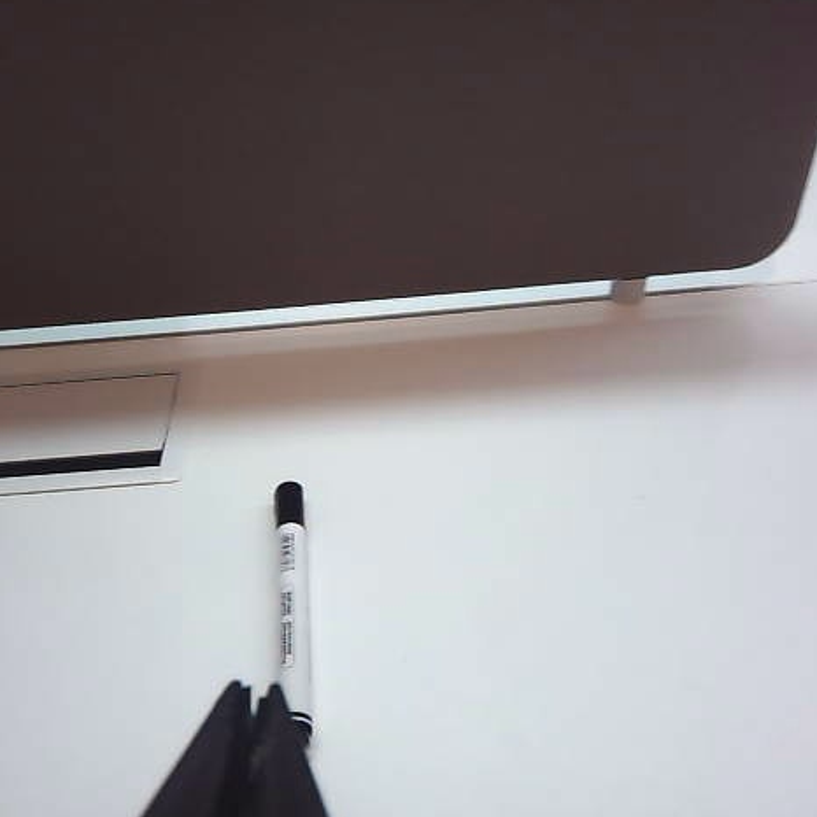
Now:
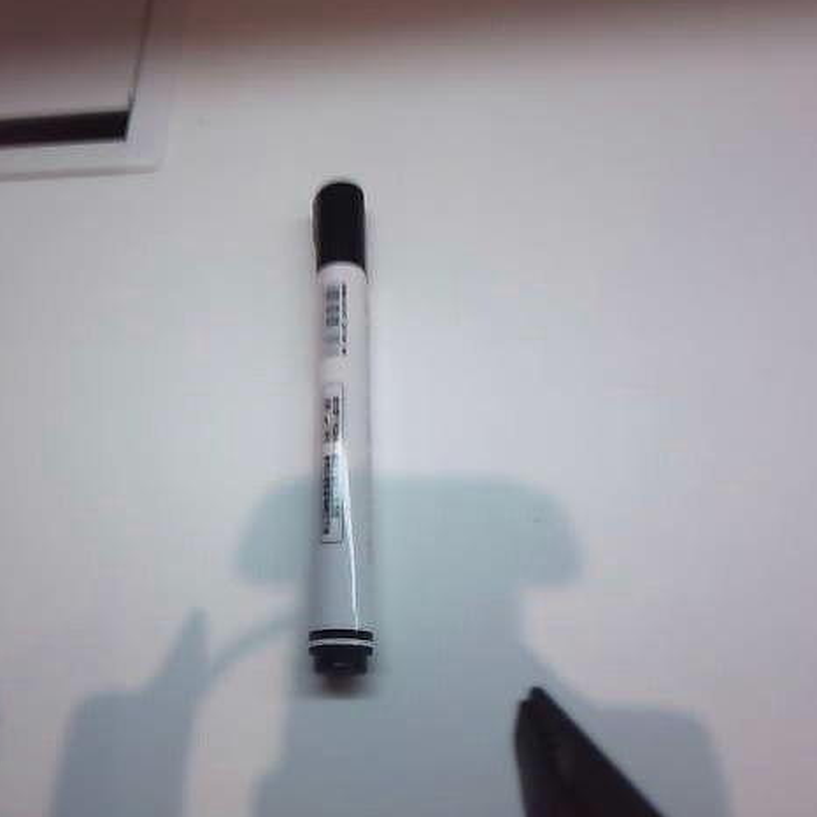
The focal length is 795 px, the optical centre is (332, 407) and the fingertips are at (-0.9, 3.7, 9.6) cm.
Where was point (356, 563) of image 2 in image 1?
[302, 679]
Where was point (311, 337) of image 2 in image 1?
[274, 564]
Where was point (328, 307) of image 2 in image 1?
[284, 546]
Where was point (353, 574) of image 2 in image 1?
[300, 683]
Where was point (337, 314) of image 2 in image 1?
[288, 549]
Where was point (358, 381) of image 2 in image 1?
[302, 584]
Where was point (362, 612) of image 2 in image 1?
[305, 705]
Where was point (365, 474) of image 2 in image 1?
[307, 634]
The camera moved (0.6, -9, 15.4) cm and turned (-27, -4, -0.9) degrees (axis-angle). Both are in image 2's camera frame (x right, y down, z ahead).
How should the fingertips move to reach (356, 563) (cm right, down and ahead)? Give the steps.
In image 1: (302, 679)
Lens distortion: small
Without the rotation = (302, 679) rotated by (27, 4, 0.9) degrees = (357, 293)
Disparity in y = 293 - 563 = -270 px
Pixels from centre = 293 - 407 = -114 px
Depth = (focal length × move down - pixels from centre × move ahead) / disparity = (795 × (-9) - (-114) × 15.4) / (-270) = (-7155 - (-1755.6)) / (-270) = -5399.4 / (-270) = 20.0 cm
Right of the camera = (x - centre x) × depth / focal length = (356 - 332) × 20.0 / 795 = 0.6 cm
Down from the camera = (y - centre y) × depth / focal length = (563 - 407) × 20.0 / 795 = 3.9 cm
From the fingertips = (right, down, depth) - fingertips = (0.6, 3.9, 20.0) - (-0.9, 3.7, 9.6) = (1.5, 0.2, 10.4) cm
If I closed now, would that point be between the fingertips? no
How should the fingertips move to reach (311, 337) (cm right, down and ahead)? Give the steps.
In image 1: (274, 564)
Lens distortion: small
Without the rotation = (274, 564) rotated by (27, 4, 0.9) degrees = (331, 181)
Disparity in y = 181 - 337 = -156 px
Pixels from centre = 181 - 407 = -226 px
Depth = (focal length × move down - pixels from centre × move ahead) / disparity = (795 × (-9) - (-226) × 15.4) / (-156) = (-7155 - (-3480.4)) / (-156) = -3674.6 / (-156) = 23.6 cm
Right of the camera = (x - centre x) × depth / focal length = (311 - 332) × 23.6 / 795 = -0.6 cm
Down from the camera = (y - centre y) × depth / focal length = (337 - 407) × 23.6 / 795 = -2.1 cm
From the fingertips = (right, down, depth) - fingertips = (-0.6, -2.1, 23.6) - (-0.9, 3.7, 9.6) = (0.3, -5.8, 14.0) cm
If I closed now, would that point be between the fingertips? no
